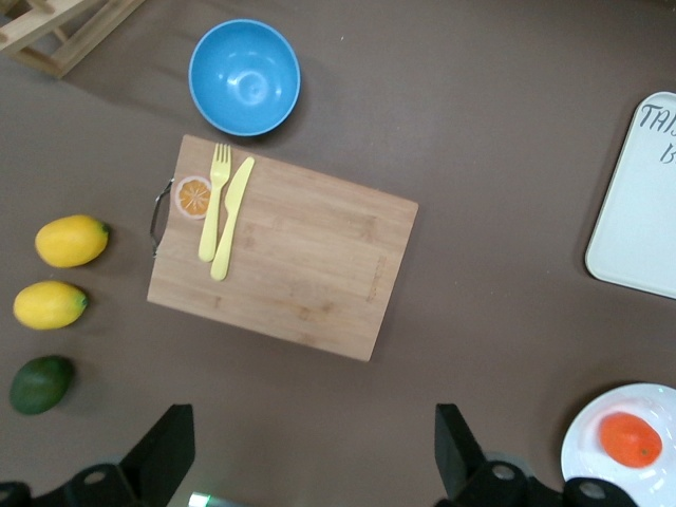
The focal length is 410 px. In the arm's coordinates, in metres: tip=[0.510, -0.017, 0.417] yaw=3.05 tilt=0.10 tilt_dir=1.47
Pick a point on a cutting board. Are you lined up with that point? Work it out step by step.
Cutting board: at (320, 242)
Spot straight below the gripper: (334, 246)
Offset right in the image ≈ -0.019 m
Offset up in the image ≈ 0.006 m
Image right, in the arm's axes = (cos(yaw), sin(yaw)) = (cos(3.05), sin(3.05)) = (-0.996, 0.091)
Image up, in the arm's axes = (-sin(yaw), cos(yaw)) = (-0.091, -0.996)
Move = offset right × image right + offset up × image up = -0.019 × (-0.996, 0.091) + 0.006 × (-0.091, -0.996) = (0.018, -0.008) m
New position = tip + move = (0.510, -0.017) + (0.018, -0.008) = (0.528, -0.025) m
Distance to move = √(0.018² + (-0.008)²) = 0.01970 m
Lined up (within 0.02 m)? 0.01970 < 0.02, so yes
